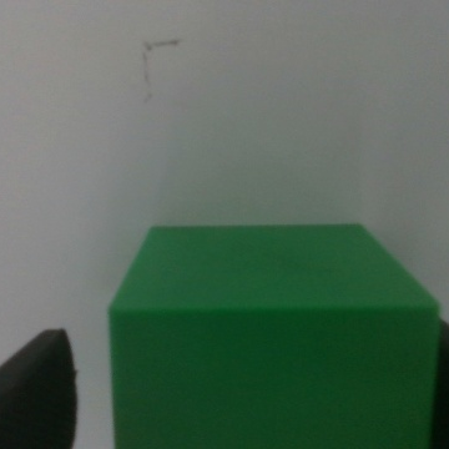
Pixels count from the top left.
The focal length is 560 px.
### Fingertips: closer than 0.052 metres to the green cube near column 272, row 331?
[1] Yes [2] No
1

